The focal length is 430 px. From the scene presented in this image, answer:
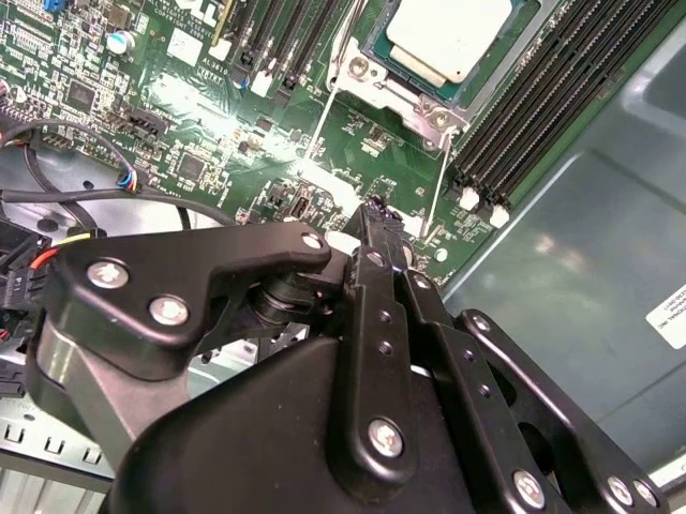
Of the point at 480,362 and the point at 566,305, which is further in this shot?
the point at 566,305

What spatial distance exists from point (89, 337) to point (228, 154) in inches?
6.51

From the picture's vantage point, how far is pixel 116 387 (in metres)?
0.065

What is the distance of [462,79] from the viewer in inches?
7.53

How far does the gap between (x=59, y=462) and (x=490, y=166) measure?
0.274 m

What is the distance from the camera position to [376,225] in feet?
0.503

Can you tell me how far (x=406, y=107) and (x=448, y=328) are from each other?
0.128 m

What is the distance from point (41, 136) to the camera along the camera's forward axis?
0.210 meters

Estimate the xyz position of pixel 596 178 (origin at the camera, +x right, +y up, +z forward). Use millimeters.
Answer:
(117, 35, 194)

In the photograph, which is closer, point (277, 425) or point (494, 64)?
point (277, 425)

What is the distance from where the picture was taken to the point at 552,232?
8.08 inches

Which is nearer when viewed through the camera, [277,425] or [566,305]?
[277,425]

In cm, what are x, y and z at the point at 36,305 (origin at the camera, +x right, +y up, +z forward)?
(-11.6, -1.9, 15.9)

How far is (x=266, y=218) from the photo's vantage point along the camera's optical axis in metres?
0.238

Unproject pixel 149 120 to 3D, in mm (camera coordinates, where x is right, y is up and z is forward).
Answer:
(-94, 66, 207)

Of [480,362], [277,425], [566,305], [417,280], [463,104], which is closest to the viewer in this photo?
[277,425]

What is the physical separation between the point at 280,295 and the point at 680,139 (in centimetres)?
16.7

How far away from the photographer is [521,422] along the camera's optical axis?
0.104m

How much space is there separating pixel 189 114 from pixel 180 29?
0.122 ft

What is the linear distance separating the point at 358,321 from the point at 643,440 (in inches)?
4.21

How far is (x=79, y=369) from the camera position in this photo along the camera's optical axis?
0.221 ft

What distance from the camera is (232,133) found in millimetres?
211

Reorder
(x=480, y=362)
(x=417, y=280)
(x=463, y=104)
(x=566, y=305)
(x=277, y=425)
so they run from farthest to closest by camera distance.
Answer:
(x=463, y=104) → (x=566, y=305) → (x=417, y=280) → (x=480, y=362) → (x=277, y=425)
